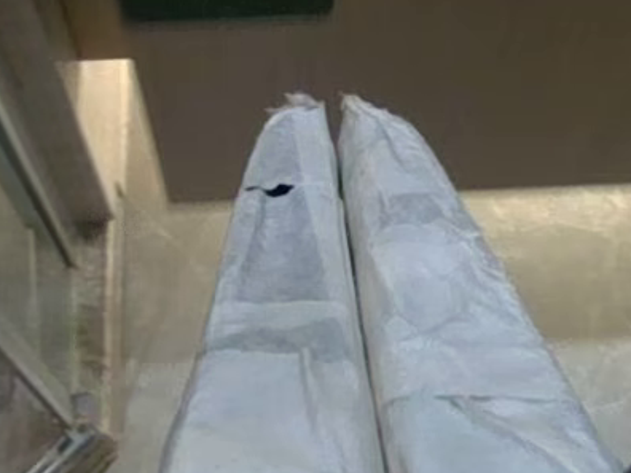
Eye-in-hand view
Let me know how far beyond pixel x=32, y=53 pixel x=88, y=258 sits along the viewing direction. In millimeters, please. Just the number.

212

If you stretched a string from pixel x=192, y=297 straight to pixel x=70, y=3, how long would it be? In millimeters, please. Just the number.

285

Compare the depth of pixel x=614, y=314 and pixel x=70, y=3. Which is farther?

pixel x=614, y=314

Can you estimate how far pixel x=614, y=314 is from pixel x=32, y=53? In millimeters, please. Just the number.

528

